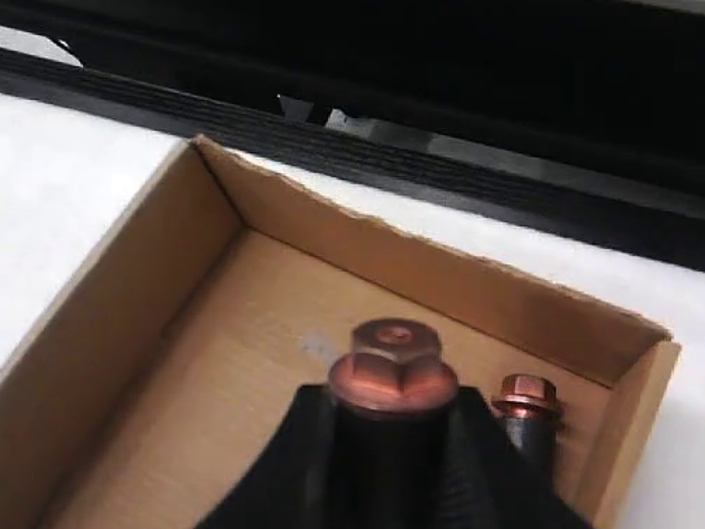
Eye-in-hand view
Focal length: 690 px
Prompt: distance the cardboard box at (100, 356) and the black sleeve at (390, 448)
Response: 133 millimeters

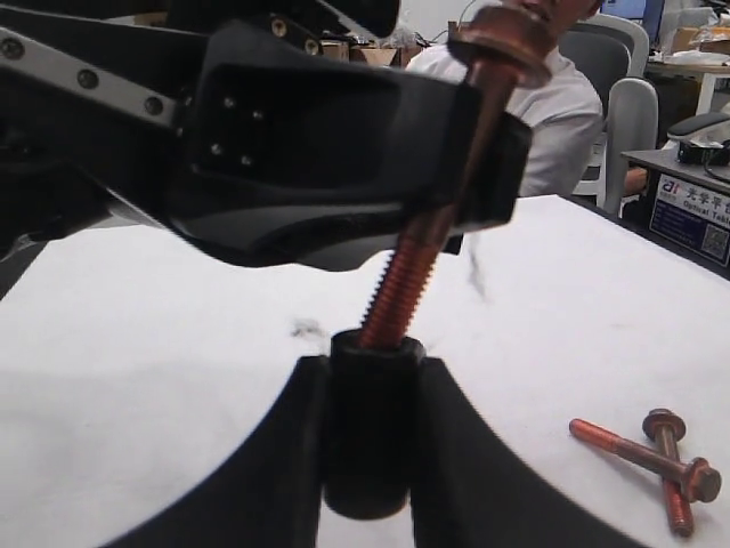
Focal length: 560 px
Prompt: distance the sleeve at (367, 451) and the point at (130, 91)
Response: 95 millimeters

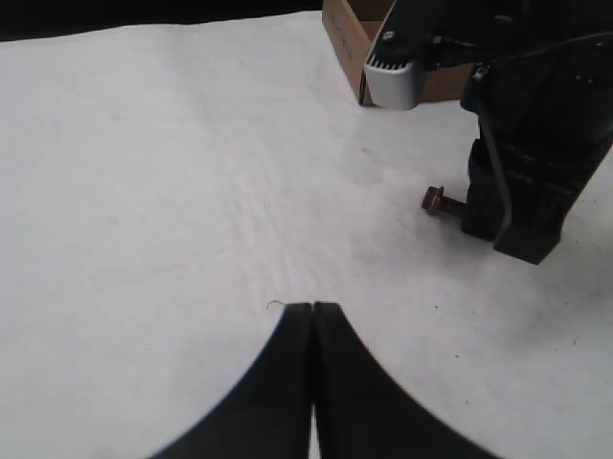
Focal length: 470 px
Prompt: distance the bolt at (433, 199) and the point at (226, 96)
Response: 195 millimeters

